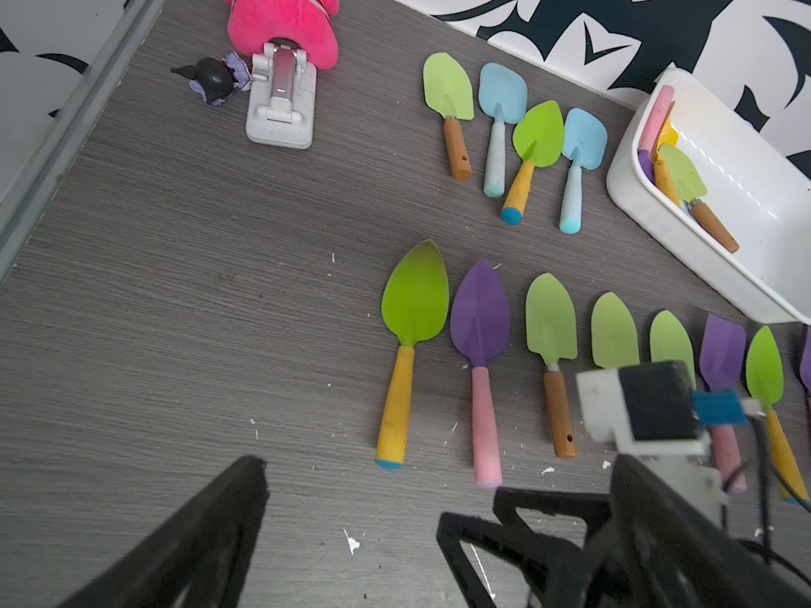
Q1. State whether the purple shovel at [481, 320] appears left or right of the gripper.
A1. Pretty sure it's right.

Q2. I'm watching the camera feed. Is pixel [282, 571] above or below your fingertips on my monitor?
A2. In the image, pixel [282, 571] is below the fingertips.

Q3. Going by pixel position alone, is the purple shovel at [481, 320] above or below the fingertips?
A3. The purple shovel at [481, 320] appears above the fingertips in the image.

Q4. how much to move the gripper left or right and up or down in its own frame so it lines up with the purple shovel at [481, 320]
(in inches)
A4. In gripper coordinates, pointing the fingers straight at the purple shovel at [481, 320] calls for a shift of 2.2 in right and 5.1 in down.

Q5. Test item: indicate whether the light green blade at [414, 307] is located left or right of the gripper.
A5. I'd say left.

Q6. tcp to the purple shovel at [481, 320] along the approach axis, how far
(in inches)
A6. 10.6 in forward.

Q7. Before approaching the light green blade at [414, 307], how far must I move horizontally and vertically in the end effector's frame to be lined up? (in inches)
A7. Move the gripper 0.6 in left and 4.3 in down.

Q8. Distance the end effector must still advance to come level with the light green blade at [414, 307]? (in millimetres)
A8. Something like 261 mm.

